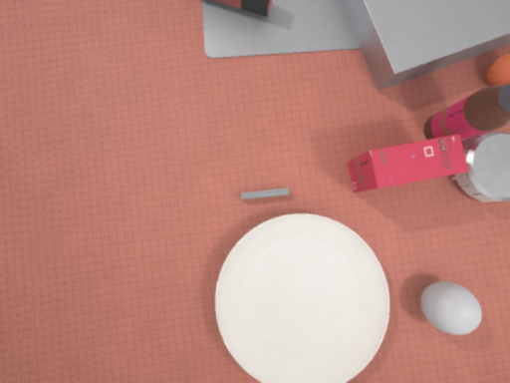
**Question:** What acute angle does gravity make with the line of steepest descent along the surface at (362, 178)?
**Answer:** 0 degrees.

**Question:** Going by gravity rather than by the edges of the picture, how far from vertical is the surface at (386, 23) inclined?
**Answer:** 90 degrees.

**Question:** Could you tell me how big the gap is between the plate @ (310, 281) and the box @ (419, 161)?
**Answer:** 4.6 centimetres.

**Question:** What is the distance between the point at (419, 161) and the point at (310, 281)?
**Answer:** 18.8 centimetres.

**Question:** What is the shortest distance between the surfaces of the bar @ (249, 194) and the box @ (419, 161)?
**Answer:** 8.5 centimetres.

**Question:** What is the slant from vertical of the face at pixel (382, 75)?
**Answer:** 0 degrees.

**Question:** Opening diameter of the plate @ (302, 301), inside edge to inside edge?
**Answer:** 20.5 centimetres.

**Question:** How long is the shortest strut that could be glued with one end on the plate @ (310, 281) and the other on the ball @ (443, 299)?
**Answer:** 3.8 centimetres.

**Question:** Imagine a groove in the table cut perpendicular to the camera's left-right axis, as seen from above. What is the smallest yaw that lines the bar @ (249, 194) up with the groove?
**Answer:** 86 degrees.

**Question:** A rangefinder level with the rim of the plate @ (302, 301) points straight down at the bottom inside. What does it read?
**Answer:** 1.6 centimetres.

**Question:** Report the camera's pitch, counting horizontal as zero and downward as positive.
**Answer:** 86 degrees.

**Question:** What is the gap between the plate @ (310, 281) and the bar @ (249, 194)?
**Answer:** 2.8 centimetres.

